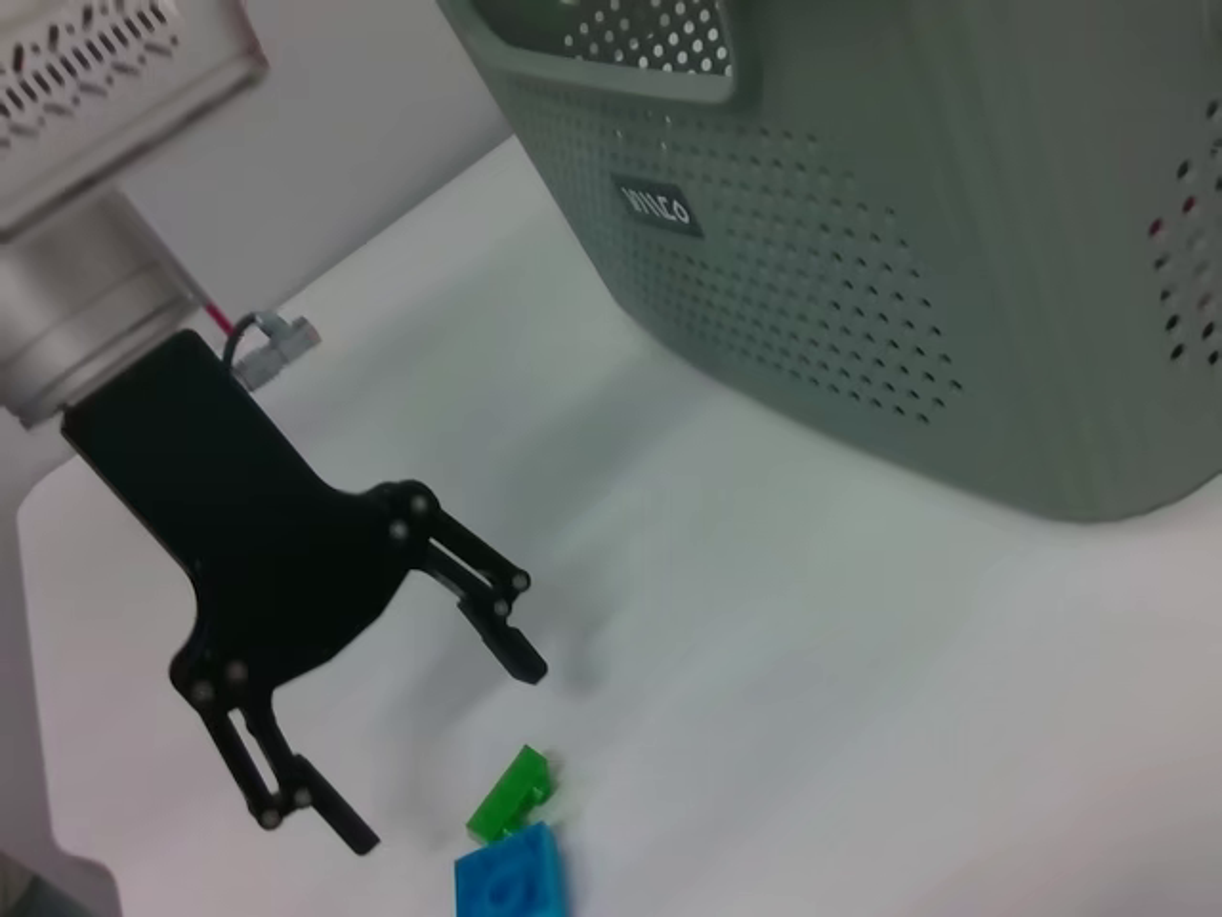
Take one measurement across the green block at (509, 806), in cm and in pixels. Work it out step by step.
Actual size ≈ 3.3 cm
Edges: (482, 844), (546, 758)
Size in the image = sqrt((546 - 482)^2 + (844 - 758)^2) = 107 px
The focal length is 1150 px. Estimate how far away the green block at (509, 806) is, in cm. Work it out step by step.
Distance from the camera = focal length * actual size / size in the image = 1150 * 3.3 / 107 = 35.5 cm
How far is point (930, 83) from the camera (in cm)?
26.5
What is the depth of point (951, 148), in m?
0.276
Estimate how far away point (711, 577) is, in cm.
42.2
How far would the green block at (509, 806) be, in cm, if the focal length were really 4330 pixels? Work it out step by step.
Distance from the camera = focal length * actual size / size in the image = 4330 * 3.3 / 107 = 133.5 cm
